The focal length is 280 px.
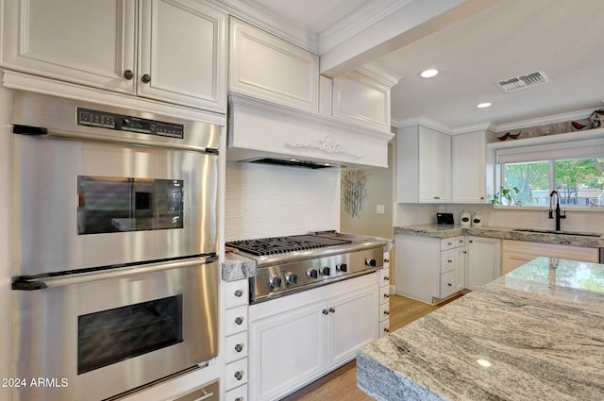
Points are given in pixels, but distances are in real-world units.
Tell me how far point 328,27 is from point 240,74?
715 mm

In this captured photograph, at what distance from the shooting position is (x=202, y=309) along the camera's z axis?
1.38 m

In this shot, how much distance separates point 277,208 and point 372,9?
1.44m

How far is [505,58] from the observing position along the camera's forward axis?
209cm

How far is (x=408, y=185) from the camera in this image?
3678 mm

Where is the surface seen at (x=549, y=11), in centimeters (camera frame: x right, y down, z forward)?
(140, -107, 159)

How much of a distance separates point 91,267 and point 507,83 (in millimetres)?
3292

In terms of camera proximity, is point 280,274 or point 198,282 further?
point 280,274

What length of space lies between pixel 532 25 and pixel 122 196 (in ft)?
8.08

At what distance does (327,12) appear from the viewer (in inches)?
66.2

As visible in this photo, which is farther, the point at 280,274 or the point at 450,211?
the point at 450,211

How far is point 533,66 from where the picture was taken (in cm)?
221

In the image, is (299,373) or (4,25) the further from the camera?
(299,373)

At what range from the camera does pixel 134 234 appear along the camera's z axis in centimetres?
120

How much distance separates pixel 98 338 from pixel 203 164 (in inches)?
33.3

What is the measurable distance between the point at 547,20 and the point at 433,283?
272 cm

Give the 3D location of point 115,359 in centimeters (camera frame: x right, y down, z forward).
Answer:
(-78, 66, 117)

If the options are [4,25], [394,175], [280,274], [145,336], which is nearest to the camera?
[4,25]

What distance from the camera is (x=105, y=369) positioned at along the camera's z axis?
114 centimetres

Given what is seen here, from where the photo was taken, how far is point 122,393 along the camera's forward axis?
1184 mm

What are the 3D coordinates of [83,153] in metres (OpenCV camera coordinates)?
(-0.84, -0.18, 1.09)

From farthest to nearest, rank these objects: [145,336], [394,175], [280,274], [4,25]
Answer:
[394,175] → [280,274] → [145,336] → [4,25]

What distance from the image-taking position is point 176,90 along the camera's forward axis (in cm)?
133
